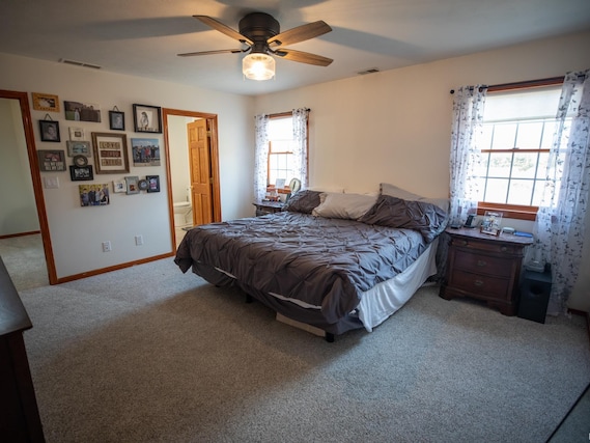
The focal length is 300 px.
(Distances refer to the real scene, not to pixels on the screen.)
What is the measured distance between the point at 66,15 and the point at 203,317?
8.44ft

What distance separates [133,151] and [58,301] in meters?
1.96

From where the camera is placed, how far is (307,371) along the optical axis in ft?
6.55

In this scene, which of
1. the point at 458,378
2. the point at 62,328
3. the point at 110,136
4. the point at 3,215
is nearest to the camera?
the point at 458,378

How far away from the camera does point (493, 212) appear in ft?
10.4

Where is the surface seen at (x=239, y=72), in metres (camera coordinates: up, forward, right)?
(1.83, 3.58, -0.69)

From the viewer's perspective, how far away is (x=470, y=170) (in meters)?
3.20

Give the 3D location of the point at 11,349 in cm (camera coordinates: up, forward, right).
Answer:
(-43, 96, -97)

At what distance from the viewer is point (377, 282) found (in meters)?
2.30

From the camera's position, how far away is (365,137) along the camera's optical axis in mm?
3946

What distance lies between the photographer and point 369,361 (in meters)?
2.12

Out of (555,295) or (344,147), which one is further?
(344,147)

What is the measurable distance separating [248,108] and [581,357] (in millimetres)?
4963

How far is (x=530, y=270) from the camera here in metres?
2.82

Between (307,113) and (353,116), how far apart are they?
73cm

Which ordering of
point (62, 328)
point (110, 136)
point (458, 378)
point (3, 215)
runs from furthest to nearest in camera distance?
point (3, 215)
point (110, 136)
point (62, 328)
point (458, 378)

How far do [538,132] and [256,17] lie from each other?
9.24ft

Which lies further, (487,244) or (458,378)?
(487,244)

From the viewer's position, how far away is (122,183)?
375cm

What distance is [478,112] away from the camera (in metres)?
3.09

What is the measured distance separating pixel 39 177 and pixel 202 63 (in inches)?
85.5

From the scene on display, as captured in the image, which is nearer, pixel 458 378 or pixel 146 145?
pixel 458 378

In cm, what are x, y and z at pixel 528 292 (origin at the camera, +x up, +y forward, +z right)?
(-61, 267, 203)
